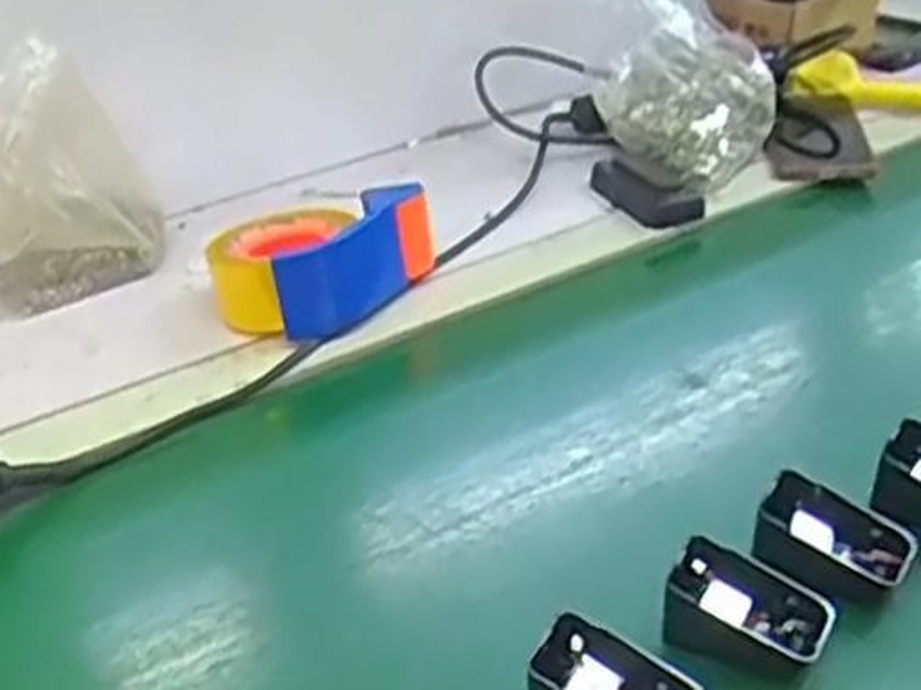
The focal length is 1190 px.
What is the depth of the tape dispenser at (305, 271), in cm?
82.5
